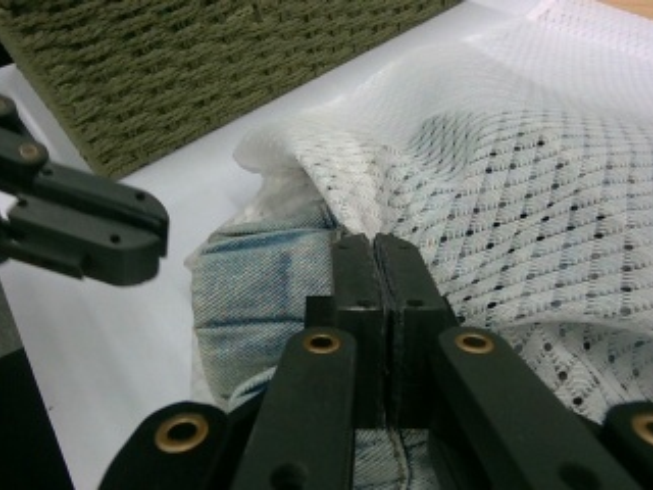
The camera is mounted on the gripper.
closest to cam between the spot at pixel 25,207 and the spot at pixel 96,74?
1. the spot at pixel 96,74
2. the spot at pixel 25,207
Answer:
2
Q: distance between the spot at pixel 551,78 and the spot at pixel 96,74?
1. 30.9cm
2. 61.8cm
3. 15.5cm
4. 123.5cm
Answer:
1
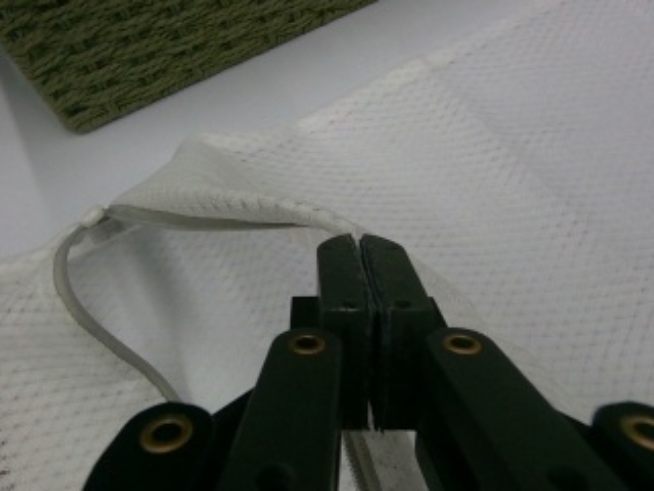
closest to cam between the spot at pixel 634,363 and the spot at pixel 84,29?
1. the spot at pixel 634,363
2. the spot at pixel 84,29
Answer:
1
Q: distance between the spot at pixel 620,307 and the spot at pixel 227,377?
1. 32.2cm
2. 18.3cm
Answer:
2
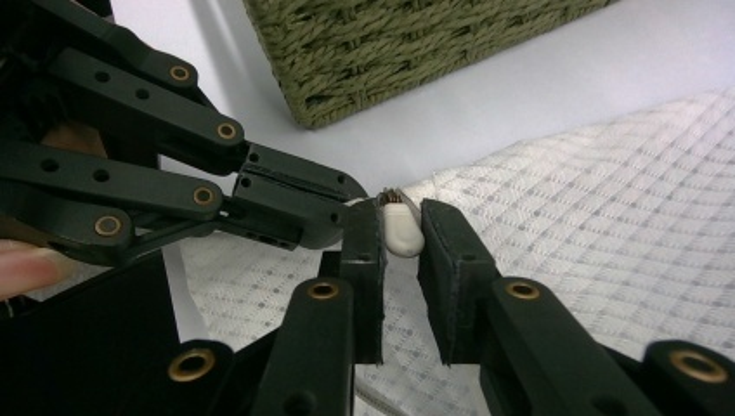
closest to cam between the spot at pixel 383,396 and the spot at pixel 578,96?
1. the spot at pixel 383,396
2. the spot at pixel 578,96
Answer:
1
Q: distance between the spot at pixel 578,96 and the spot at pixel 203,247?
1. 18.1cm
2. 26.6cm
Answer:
1
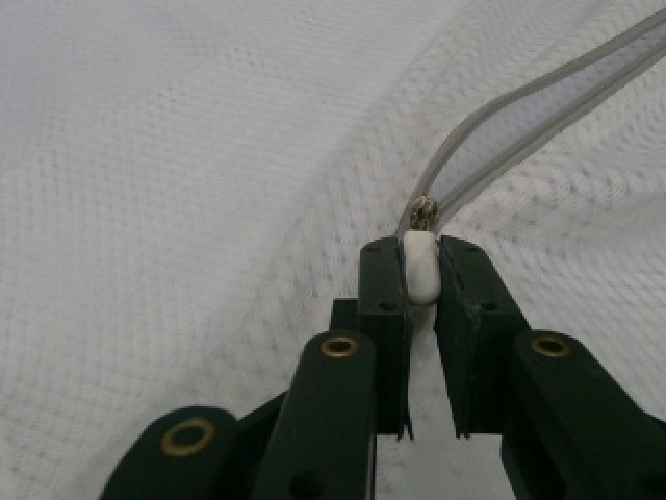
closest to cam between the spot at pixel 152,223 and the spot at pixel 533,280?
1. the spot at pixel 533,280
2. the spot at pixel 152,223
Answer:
1
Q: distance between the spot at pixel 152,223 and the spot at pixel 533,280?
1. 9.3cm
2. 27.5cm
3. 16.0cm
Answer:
3
